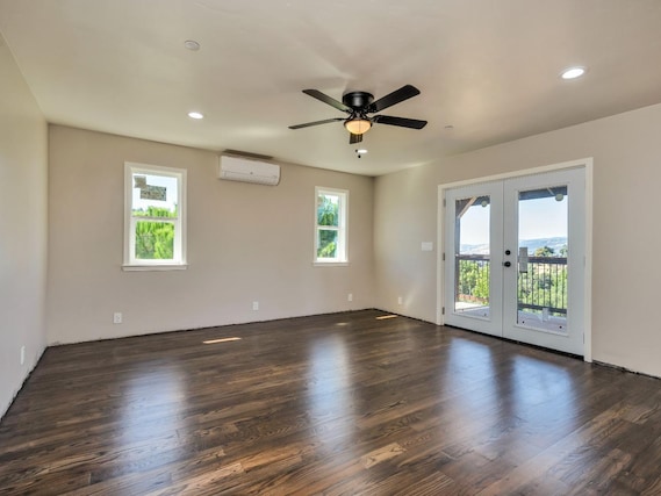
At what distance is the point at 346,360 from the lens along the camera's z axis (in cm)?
365

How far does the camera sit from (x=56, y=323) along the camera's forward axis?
13.3ft

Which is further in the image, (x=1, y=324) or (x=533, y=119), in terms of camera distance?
(x=533, y=119)

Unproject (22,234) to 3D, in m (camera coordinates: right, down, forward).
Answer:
(-2.48, -0.11, 2.86)

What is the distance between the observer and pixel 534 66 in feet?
8.33

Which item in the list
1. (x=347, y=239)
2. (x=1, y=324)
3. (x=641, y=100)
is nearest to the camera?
(x=1, y=324)

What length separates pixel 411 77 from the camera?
8.90ft

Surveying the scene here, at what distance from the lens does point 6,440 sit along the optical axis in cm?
210

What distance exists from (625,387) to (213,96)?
4371 mm

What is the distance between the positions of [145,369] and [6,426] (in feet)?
3.62

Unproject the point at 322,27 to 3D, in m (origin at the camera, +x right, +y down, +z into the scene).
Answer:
(-0.05, -1.33, 2.12)

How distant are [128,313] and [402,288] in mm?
4083

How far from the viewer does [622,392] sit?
9.44 ft

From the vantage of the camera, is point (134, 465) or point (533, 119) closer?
point (134, 465)

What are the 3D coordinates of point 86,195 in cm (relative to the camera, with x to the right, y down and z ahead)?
(-289, -62, 420)

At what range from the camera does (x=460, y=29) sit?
2.13 metres

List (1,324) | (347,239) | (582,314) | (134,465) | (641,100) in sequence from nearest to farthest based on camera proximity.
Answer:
(134,465)
(1,324)
(641,100)
(582,314)
(347,239)

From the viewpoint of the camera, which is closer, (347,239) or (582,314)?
(582,314)

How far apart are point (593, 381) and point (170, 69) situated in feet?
14.3

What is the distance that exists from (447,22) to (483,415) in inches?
101

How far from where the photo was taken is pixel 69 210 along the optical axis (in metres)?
4.11

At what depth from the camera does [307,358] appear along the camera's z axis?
370cm

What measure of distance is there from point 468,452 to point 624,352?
8.13 feet
